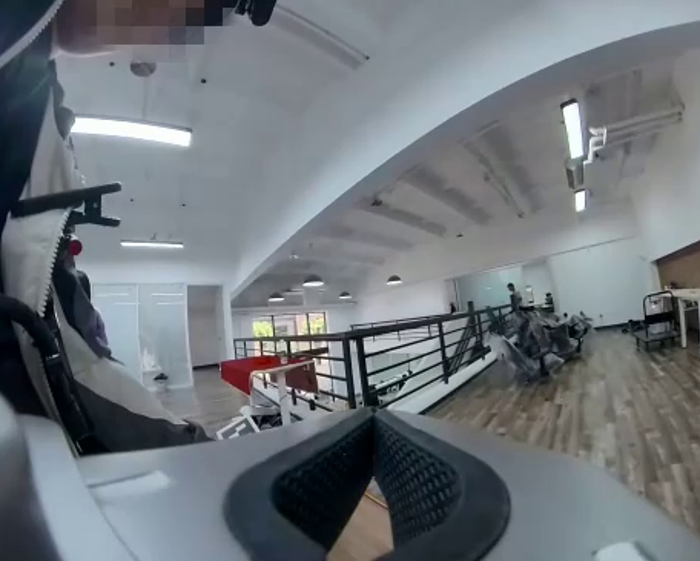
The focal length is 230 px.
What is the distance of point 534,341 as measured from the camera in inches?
118.30

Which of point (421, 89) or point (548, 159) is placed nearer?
point (421, 89)

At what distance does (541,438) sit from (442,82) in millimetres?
2572

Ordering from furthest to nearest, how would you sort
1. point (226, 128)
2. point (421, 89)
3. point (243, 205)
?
point (243, 205) > point (226, 128) > point (421, 89)

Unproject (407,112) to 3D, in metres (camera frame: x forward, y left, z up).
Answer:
(1.361, -0.361, 1.144)

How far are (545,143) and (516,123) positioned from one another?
31.18 inches

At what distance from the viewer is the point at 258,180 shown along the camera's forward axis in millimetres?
3872

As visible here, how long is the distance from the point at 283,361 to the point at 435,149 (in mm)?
2182

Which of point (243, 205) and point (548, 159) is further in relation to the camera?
point (243, 205)

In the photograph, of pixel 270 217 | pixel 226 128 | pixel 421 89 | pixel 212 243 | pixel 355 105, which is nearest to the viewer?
pixel 421 89

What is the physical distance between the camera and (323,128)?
7.435 ft

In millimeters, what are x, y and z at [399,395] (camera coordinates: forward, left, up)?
(2357, -538, -1287)

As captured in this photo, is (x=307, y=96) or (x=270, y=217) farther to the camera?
(x=270, y=217)

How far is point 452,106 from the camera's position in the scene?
3.567 feet

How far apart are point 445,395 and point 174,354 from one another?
546.2 cm

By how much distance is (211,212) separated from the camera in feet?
15.371

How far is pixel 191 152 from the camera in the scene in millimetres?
2908

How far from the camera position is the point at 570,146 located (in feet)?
6.195

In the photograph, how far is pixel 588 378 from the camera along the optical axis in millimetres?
1740

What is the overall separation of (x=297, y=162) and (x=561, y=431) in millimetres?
3808

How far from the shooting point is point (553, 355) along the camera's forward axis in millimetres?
2105

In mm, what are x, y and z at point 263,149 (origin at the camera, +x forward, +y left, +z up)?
(3146, 1305, 1919)

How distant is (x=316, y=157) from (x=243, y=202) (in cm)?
281.1
